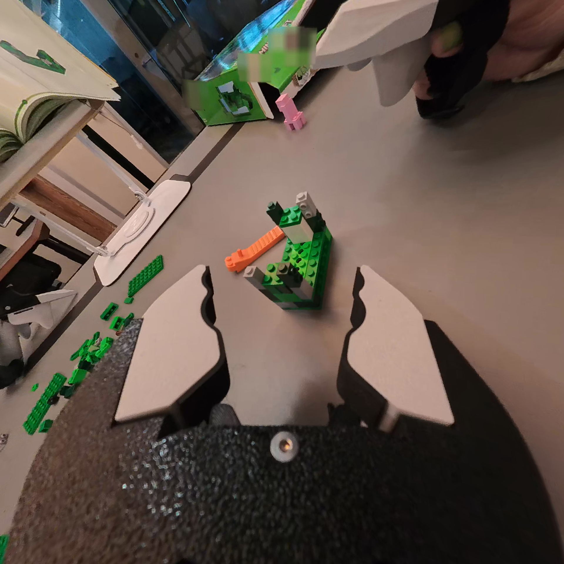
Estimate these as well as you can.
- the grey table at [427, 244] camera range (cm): 15
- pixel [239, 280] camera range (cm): 23
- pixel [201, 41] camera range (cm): 291
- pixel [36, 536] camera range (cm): 4
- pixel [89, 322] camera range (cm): 35
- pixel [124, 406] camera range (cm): 6
